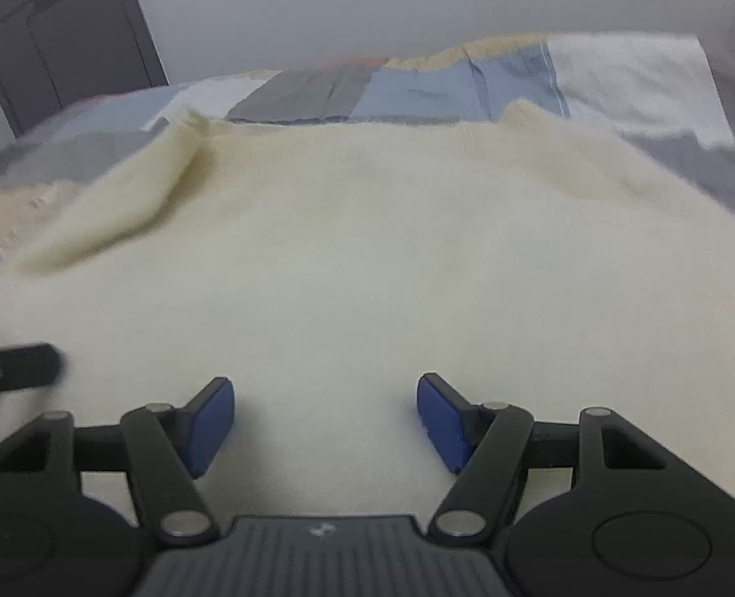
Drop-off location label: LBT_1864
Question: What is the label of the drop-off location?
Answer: LBT_1864

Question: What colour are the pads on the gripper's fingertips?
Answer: The fingertip pads are blue.

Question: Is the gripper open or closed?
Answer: The gripper is open, with a wide gap between its fingers.

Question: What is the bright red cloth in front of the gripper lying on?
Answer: The cloth is cream, not red; it lies on a patchwork cover.

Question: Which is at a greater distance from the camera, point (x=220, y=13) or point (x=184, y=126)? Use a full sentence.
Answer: Comparing point (x=184, y=126) and point (x=220, y=13), the more distant object is point (x=220, y=13).

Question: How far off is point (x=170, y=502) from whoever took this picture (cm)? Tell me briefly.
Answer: The image puts point (x=170, y=502) at a depth of 6.1 cm.

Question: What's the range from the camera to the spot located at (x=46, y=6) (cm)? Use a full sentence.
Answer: The spot located at (x=46, y=6) appears at a camera distance of 99.9 cm.

